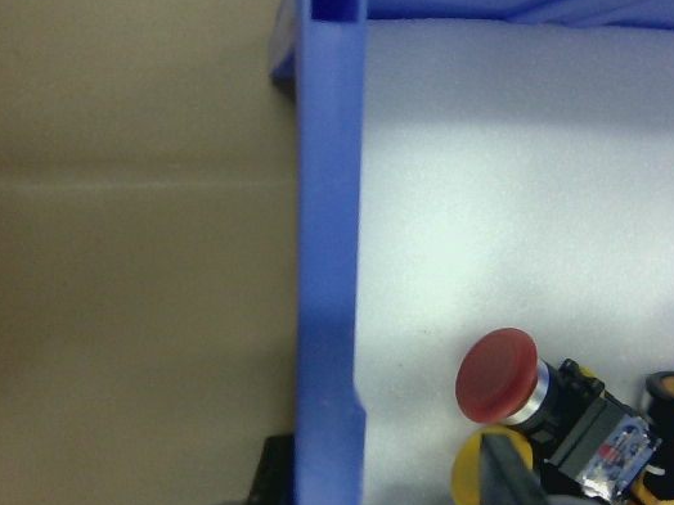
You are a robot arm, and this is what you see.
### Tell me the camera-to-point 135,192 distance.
approx. 21 cm

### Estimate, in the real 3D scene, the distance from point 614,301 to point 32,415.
approx. 25 cm

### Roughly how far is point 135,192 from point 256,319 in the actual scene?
approx. 6 cm

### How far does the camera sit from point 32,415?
approx. 23 cm

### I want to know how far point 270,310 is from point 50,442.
approx. 10 cm

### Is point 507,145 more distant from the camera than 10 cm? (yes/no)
yes

